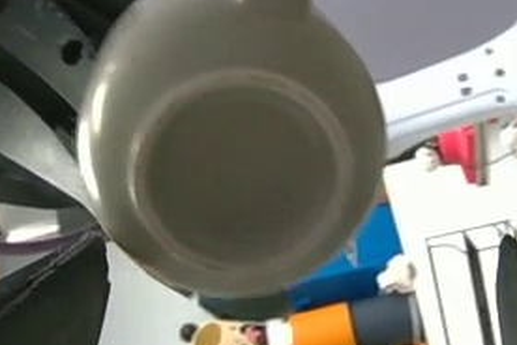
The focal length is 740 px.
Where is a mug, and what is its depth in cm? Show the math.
Pixel: (233, 126)
Edge pixels: (77, 149), (362, 63)
Span in the image = sqrt((362 - 77)**2 + (149 - 63)**2) = 298 px
Real span ~ 5.7 cm
Depth = focal length * real span / span in the image = 740 * 5.7 / 298 = 14.2 cm
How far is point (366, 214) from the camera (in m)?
0.15
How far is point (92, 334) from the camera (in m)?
0.14
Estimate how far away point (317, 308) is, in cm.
274.3
